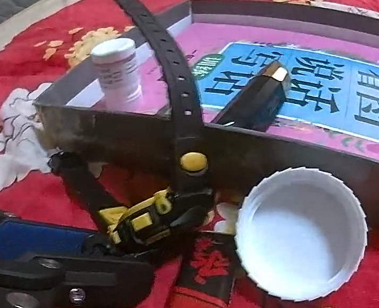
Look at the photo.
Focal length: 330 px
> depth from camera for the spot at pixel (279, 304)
109 millimeters
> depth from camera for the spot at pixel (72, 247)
128 millimeters
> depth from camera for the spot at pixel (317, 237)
119 millimeters
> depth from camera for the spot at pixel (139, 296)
111 millimeters
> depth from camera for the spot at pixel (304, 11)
288 millimeters
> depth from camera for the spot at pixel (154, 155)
167 millimeters
